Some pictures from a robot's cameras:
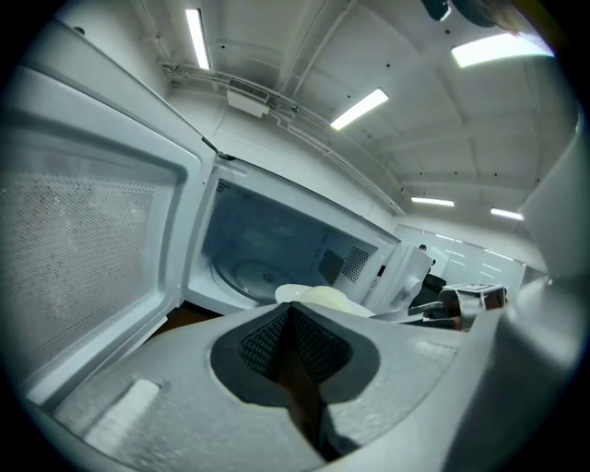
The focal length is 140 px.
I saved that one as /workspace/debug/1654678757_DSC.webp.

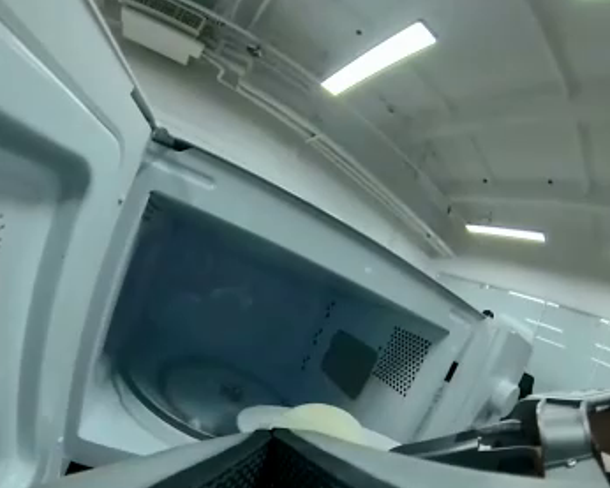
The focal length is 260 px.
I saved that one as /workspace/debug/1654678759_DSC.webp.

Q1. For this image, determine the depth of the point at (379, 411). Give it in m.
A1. 0.26 metres

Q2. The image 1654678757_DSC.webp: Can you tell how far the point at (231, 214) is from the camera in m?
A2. 0.38 metres

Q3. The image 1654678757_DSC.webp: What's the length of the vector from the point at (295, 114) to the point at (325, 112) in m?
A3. 0.65 metres

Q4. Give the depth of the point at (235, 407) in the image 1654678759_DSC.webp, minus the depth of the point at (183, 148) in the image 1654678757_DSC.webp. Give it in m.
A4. 0.16 metres

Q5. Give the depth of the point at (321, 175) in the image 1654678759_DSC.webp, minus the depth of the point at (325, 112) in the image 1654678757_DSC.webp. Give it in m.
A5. 1.48 metres

